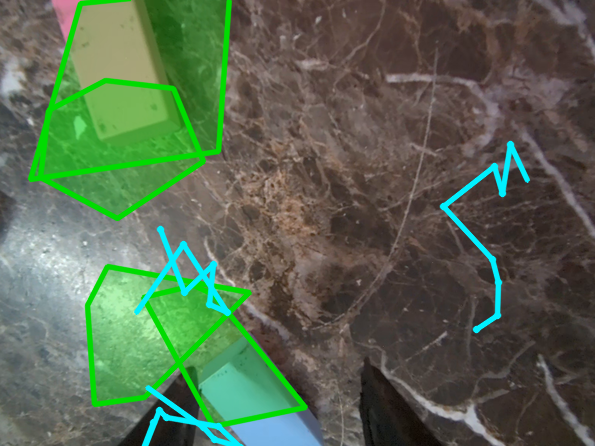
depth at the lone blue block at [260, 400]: 11.5 centimeters
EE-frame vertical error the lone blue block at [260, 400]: Down: 2.6 centimeters
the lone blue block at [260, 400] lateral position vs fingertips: Left: 0.8 centimeters
